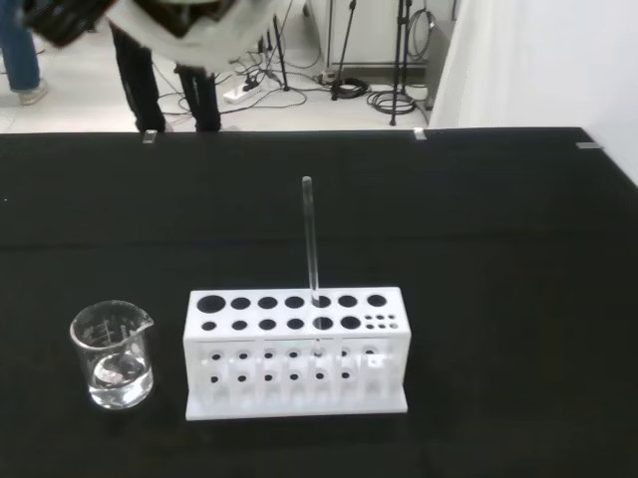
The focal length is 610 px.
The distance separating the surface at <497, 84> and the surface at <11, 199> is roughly 1.230 m.
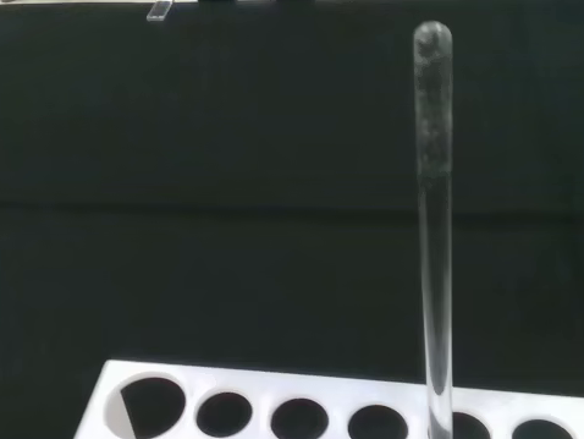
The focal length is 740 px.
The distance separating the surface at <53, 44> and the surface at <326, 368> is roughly 0.477 m.
